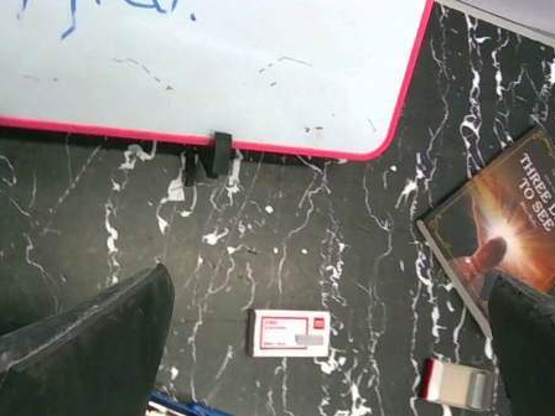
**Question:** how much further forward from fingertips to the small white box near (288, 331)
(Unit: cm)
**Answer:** Approximately 12.9 cm.

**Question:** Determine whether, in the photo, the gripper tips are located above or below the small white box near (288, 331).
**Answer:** Above.

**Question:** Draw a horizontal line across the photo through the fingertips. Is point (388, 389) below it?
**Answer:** Yes.

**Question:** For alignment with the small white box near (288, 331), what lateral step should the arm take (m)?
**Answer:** Left by 0.037 m.

